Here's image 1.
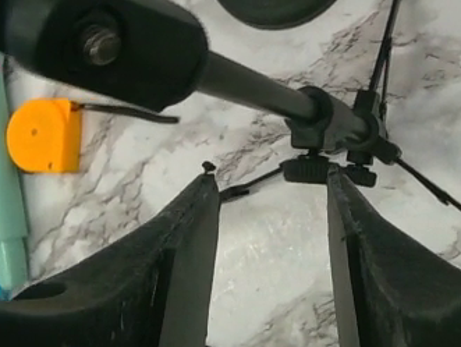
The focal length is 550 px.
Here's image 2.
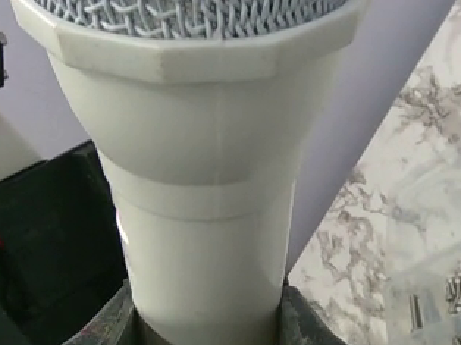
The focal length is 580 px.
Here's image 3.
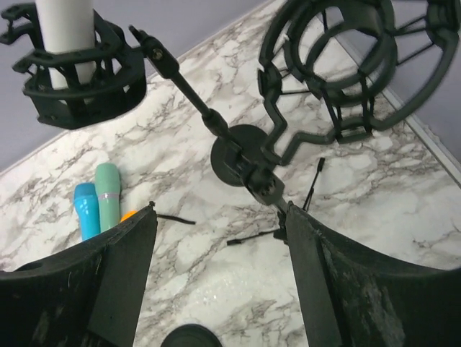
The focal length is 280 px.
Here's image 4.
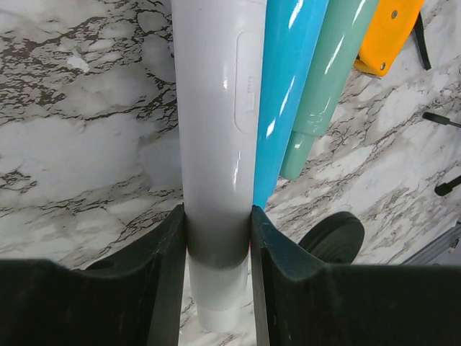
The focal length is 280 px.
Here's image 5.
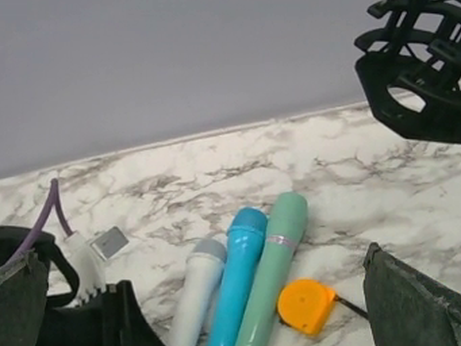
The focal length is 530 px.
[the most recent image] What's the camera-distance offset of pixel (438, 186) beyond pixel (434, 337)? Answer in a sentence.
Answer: It's 20.3 inches deeper.
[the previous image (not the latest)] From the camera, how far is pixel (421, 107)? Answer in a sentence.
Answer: Its depth is about 11.2 inches.
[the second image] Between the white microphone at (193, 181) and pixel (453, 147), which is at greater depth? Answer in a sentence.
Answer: Pixel (453, 147) is more distant.
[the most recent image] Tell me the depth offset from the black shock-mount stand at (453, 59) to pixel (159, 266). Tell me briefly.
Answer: Around 17.0 inches deeper.
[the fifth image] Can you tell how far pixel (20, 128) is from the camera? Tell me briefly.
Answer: Around 34.5 inches.
